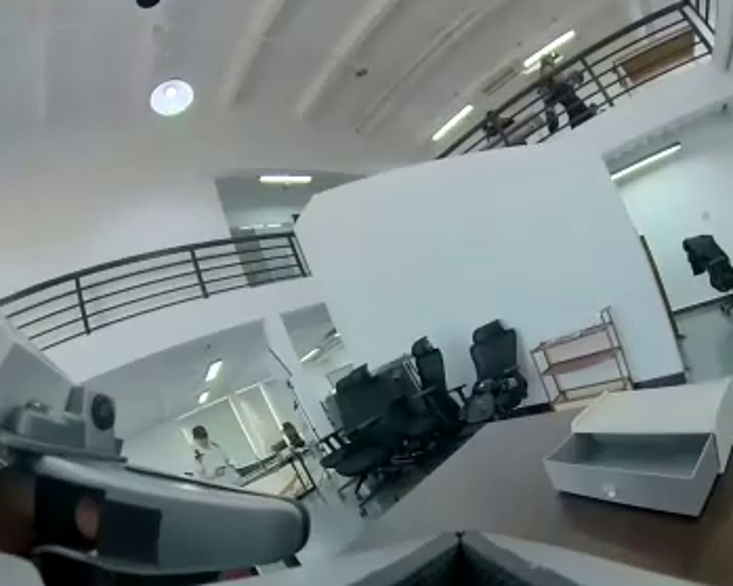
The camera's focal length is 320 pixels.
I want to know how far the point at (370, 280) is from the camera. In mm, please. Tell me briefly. The z-distance from the camera to the point at (370, 280) is 4179 mm.
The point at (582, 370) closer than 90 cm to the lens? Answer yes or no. no
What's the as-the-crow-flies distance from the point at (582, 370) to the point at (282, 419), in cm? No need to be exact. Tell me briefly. The distance of the point at (582, 370) from the point at (282, 419) is about 883 cm.
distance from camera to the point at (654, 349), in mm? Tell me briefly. In camera coordinates, the point at (654, 349) has a depth of 1768 mm.
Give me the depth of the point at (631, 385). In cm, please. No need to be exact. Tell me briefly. Measured from the camera, the point at (631, 385) is 181 cm away.
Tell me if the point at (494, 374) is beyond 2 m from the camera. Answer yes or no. yes
